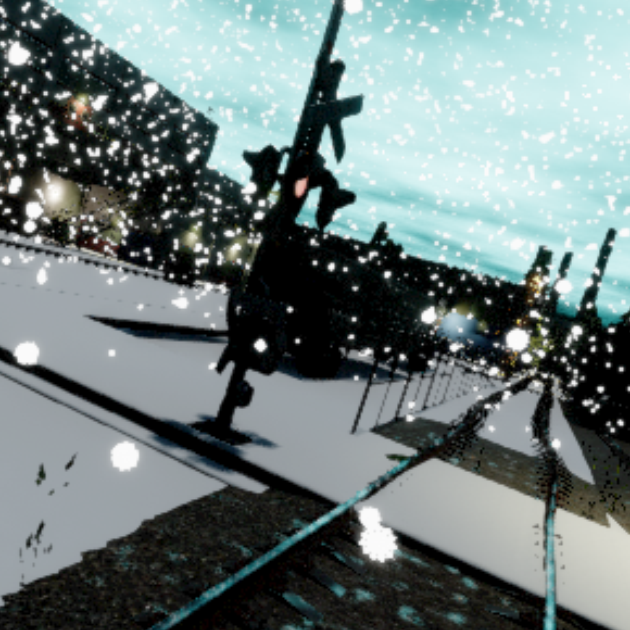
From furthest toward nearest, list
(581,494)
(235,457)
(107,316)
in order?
(107,316), (581,494), (235,457)

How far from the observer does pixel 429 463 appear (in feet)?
40.9

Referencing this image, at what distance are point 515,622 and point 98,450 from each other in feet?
14.8

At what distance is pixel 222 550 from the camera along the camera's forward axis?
599 centimetres

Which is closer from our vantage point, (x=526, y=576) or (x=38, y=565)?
(x=38, y=565)

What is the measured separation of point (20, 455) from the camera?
6693mm

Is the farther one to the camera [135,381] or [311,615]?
[135,381]

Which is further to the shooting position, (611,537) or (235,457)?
(611,537)

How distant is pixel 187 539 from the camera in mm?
6055

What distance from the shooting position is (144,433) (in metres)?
8.77

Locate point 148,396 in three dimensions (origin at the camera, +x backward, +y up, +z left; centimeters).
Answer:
(-999, -119, 248)

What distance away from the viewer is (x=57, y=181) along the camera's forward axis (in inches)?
1946

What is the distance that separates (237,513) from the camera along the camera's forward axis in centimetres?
712

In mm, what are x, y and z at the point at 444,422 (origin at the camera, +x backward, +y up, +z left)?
(-18558, -2704, -3118)

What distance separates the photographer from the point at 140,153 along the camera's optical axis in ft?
190

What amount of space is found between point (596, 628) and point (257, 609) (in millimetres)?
3867

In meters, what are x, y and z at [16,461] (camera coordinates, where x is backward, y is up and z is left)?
(-6.48, -1.44, 2.94)

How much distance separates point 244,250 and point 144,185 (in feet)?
36.4

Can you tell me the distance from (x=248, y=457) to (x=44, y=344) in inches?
182

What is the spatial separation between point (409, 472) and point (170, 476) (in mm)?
4598

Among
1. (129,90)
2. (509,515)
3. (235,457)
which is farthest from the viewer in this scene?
(129,90)

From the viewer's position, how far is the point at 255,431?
10.2 m

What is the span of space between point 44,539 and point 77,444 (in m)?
2.54
